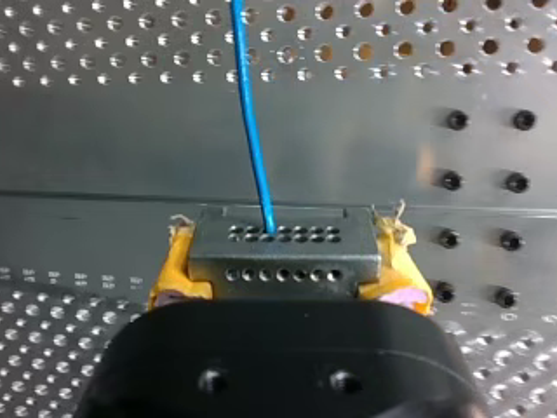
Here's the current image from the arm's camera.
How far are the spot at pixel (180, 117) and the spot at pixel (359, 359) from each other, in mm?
247
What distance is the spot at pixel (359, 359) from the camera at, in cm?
7.5
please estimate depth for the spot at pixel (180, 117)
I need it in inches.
11.8
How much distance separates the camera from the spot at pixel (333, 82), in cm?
27.3
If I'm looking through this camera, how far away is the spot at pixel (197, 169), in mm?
305
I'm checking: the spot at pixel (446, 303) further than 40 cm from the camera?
no
